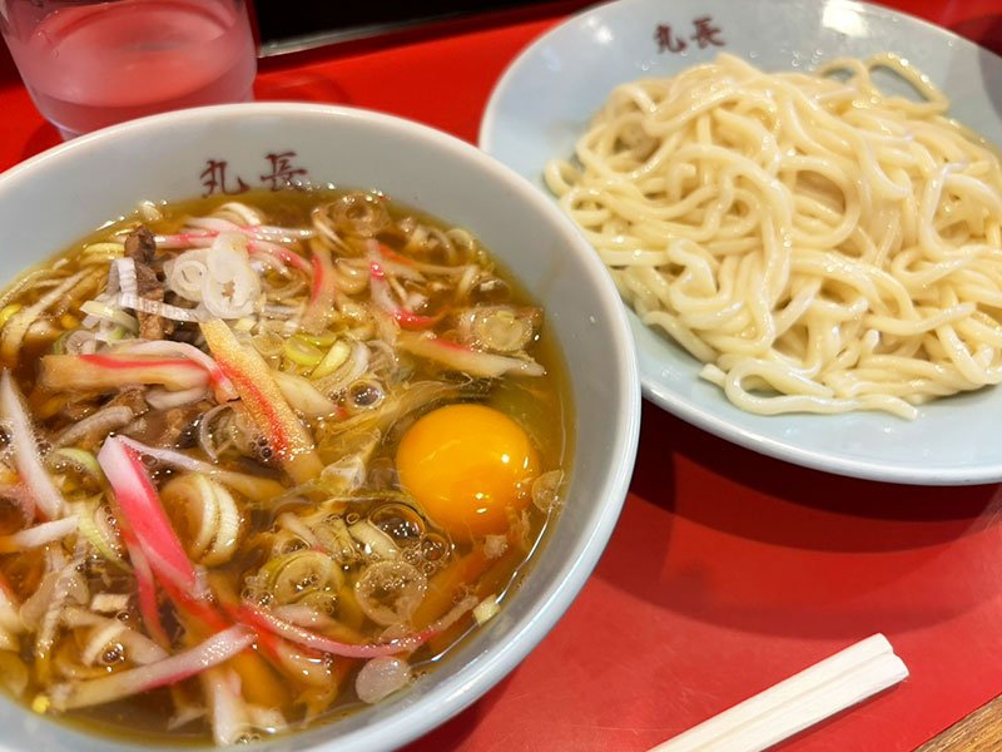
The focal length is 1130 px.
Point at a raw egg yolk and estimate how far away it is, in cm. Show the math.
Pixel: (467, 469)
Endpoints: (407, 431), (525, 504)
Apparent size = sqrt((525 - 407)^2 + (504 - 431)^2) = 139 px
Real size ≈ 3.9 cm
Depth = focal length * real size / apparent size = 1130 * 3.9 / 139 = 31.7 cm
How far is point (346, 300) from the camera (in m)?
0.353
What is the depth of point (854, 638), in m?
0.335
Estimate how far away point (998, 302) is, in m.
0.407
